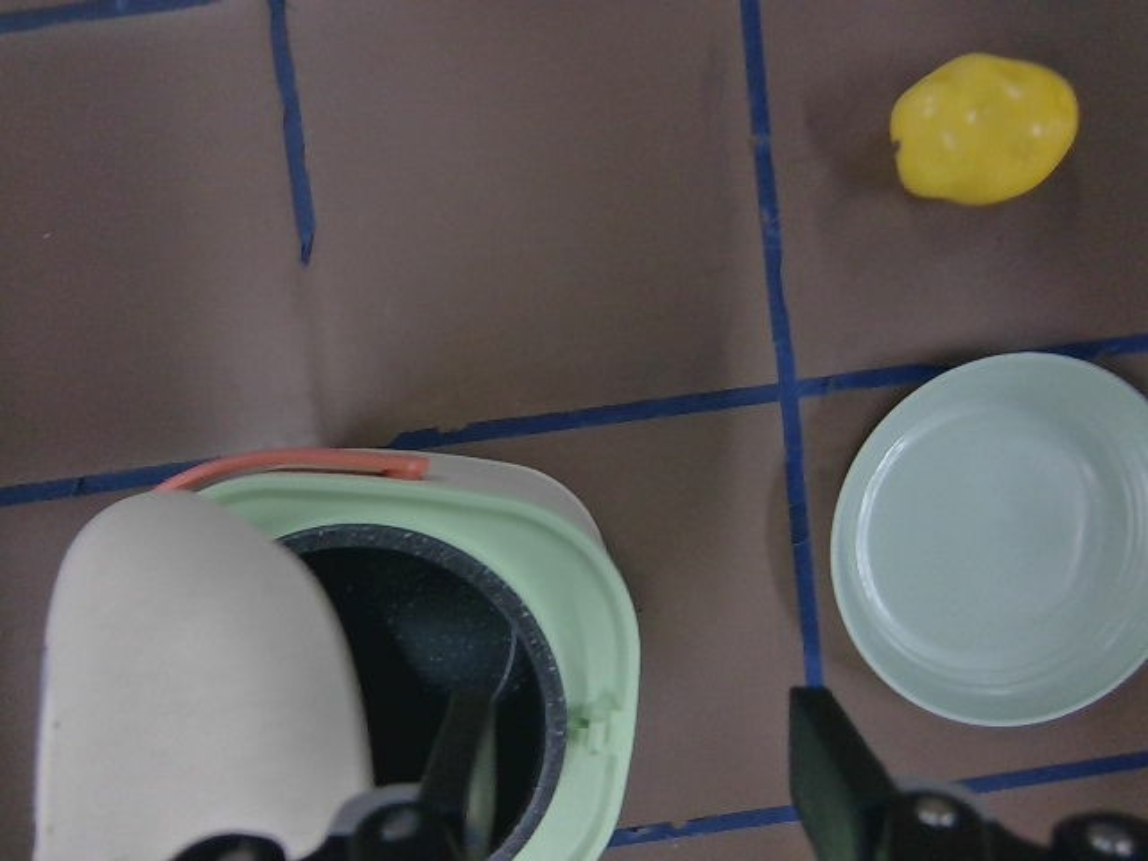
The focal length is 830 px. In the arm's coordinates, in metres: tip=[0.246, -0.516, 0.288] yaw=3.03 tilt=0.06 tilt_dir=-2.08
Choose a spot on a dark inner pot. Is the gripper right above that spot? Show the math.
Dark inner pot: at (422, 630)
Where the gripper would land: (606, 592)
Error right in the picture ~ -0.074 m
Error up in the picture ~ -0.031 m
Picture right, in the arm's axes = (cos(yaw), sin(yaw)) = (cos(3.03), sin(3.03)) = (-0.994, 0.111)
Picture up, in the arm's axes = (-sin(yaw), cos(yaw)) = (-0.111, -0.994)
Move = error right * picture right + error up * picture up = -0.074 * (-0.994, 0.111) + (-0.031) * (-0.111, -0.994) = (0.077, 0.023) m
Target = tip + move = (0.246, -0.516) + (0.077, 0.023) = (0.323, -0.493) m
Length of the move = sqrt(0.077**2 + 0.023**2) = 0.080 m
Lined up (within 0.02 m)? 0.080 >= 0.02, so no
